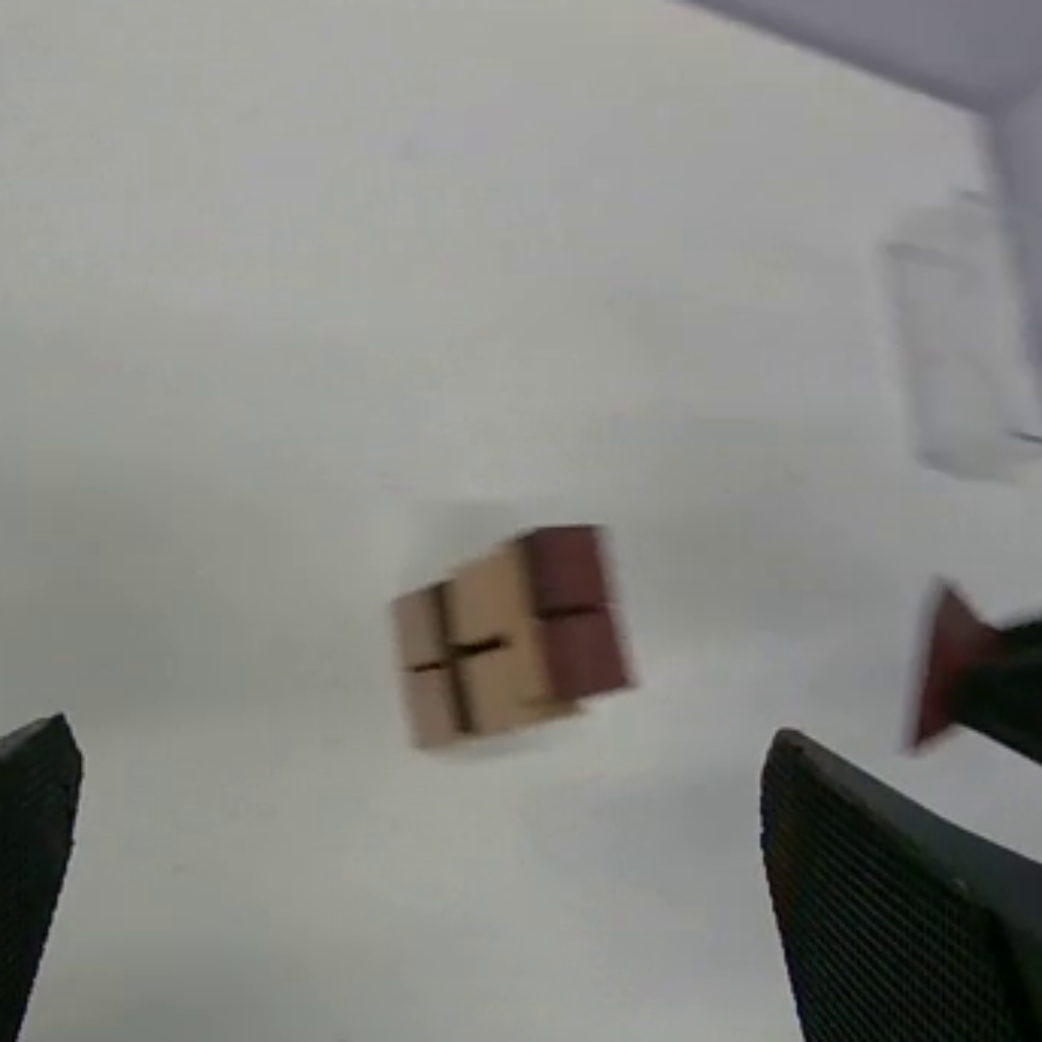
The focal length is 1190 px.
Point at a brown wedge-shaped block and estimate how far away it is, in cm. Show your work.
Pixel: (589, 664)
Edge pixels: (574, 615), (594, 695)
Span in pixels = √((594 - 574)² + (695 - 615)²) = 82 px
Actual span ≈ 3.1 cm
Depth = focal length × actual span / span in pixels = 1190 × 3.1 / 82 = 45.0 cm
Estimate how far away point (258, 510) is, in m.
0.450
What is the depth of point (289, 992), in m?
0.425
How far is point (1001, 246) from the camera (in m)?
0.776
